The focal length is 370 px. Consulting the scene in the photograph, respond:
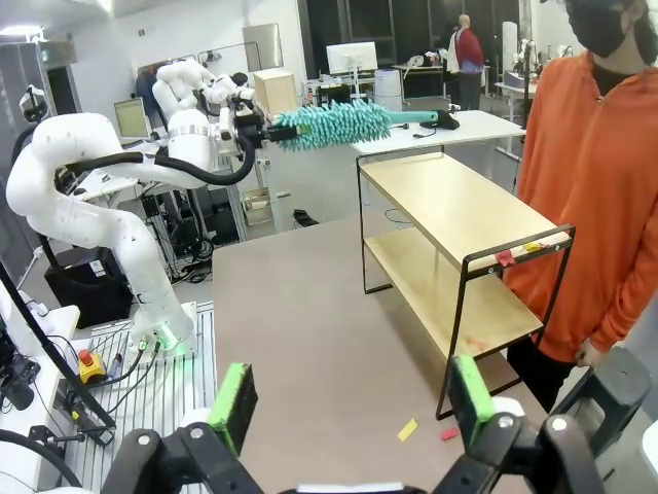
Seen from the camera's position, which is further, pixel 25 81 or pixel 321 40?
pixel 321 40

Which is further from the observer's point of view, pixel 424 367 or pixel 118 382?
pixel 118 382

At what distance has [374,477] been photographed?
0.541 metres

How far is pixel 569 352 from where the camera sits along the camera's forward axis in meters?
0.606

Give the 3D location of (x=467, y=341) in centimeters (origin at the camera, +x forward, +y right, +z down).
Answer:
(54.3, 23.1, 12.9)

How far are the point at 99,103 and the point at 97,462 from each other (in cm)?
548.0

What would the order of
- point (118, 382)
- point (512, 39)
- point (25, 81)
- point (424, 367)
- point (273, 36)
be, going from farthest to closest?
point (273, 36)
point (512, 39)
point (25, 81)
point (118, 382)
point (424, 367)

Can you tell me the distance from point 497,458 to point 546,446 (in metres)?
0.016

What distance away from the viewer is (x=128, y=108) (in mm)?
2764

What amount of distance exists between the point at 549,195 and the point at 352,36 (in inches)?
218.76

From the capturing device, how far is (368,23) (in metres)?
4.947

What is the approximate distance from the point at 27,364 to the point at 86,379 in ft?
0.705

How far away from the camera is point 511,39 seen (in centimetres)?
408.7

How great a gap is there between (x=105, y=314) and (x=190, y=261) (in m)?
0.762

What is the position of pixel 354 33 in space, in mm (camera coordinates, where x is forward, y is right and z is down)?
(5024, 547, -3424)

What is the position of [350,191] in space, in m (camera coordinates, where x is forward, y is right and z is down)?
(3.082, 0.263, -0.548)

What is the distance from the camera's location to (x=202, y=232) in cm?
272.1

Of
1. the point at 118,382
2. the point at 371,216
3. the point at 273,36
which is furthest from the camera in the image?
the point at 273,36

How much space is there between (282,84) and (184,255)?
1446 millimetres

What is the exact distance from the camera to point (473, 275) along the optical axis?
42.2cm

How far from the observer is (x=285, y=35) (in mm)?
4947

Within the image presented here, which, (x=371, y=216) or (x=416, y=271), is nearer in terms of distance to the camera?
(x=416, y=271)

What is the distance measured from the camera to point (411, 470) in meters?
0.536
